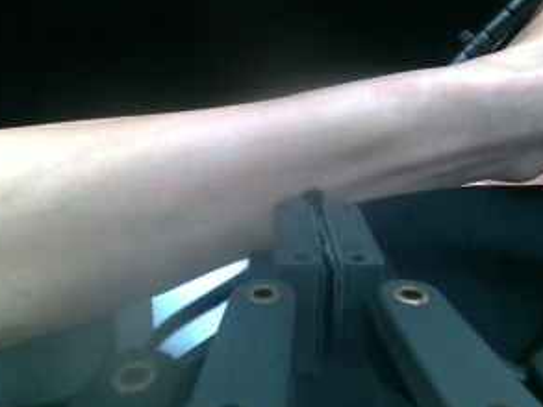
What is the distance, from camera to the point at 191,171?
0.145 metres

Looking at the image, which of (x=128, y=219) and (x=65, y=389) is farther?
(x=65, y=389)

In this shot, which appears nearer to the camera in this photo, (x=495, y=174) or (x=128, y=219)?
(x=128, y=219)

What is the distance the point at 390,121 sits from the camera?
0.479 ft

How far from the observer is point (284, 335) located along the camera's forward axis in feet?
0.201

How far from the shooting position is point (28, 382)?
231mm

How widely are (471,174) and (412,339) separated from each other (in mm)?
128

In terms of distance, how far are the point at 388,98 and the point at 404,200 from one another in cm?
4.5

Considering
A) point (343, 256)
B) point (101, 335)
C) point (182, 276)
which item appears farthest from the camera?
point (101, 335)

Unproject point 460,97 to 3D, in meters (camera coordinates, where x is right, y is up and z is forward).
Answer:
(0.069, 0.039, 0.146)

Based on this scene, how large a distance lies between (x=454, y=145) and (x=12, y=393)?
0.263 m

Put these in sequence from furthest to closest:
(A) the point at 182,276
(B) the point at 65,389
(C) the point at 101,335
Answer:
1. (C) the point at 101,335
2. (B) the point at 65,389
3. (A) the point at 182,276

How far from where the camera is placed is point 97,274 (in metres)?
0.152

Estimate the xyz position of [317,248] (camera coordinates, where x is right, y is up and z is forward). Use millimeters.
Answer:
(10, -10, 86)

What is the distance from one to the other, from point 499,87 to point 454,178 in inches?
1.54

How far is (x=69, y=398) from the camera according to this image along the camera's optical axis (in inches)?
9.02

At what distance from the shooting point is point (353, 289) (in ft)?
0.263

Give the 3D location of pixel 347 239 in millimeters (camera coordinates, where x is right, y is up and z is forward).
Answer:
(17, -8, 88)

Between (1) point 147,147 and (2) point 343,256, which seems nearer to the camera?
(2) point 343,256

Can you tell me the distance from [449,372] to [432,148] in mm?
114

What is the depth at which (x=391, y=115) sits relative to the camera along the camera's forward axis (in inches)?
5.75

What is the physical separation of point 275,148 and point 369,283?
0.077m

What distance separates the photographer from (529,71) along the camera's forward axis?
0.147 metres
